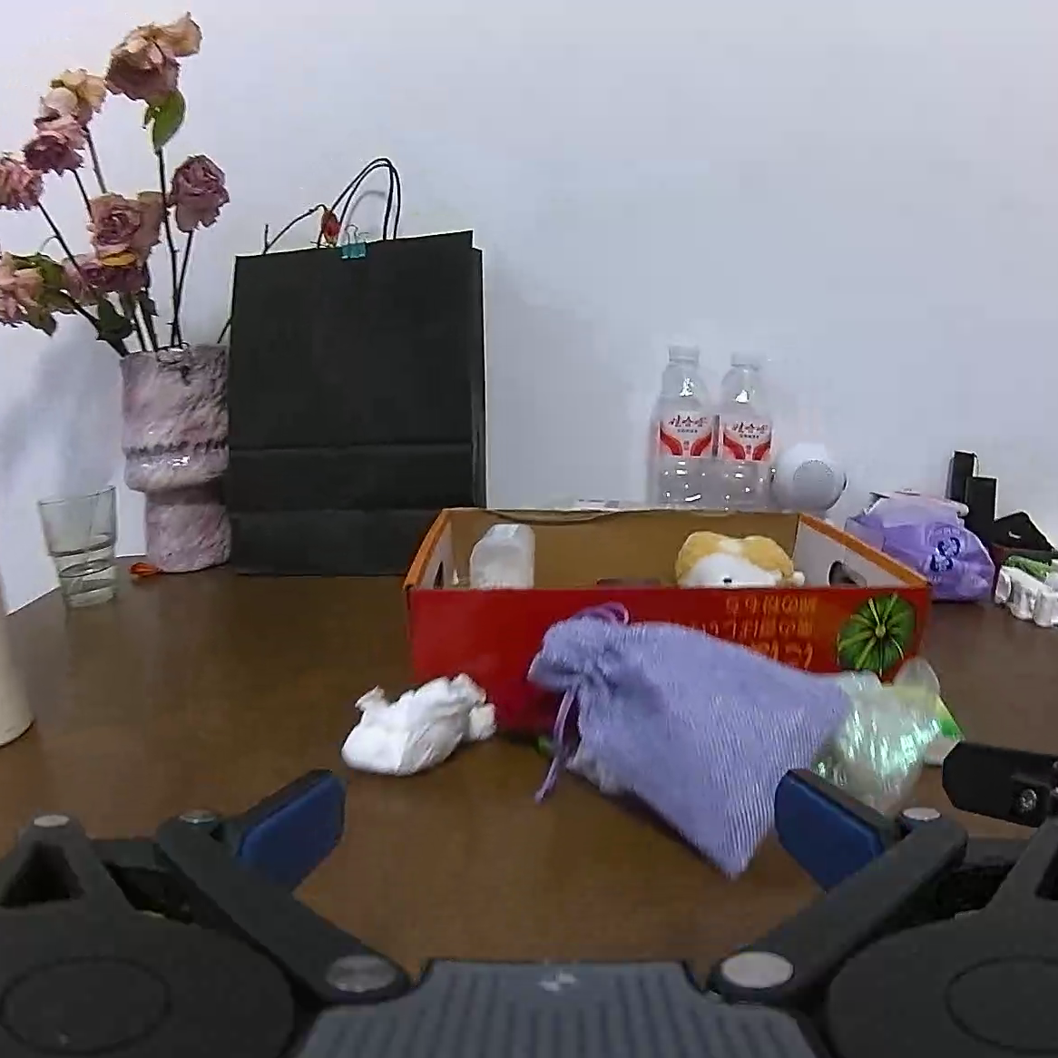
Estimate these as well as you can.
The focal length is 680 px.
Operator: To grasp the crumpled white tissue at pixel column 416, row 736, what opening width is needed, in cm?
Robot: 3.9 centimeters.
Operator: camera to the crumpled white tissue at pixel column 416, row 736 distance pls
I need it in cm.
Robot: 30.6 centimeters.
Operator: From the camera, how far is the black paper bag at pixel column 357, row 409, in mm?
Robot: 596 millimeters.
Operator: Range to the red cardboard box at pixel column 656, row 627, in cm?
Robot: 30.6 centimeters.
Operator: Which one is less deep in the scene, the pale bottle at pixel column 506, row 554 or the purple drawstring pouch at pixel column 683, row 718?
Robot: The purple drawstring pouch.
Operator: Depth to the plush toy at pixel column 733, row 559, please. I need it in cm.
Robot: 51.4 centimeters.
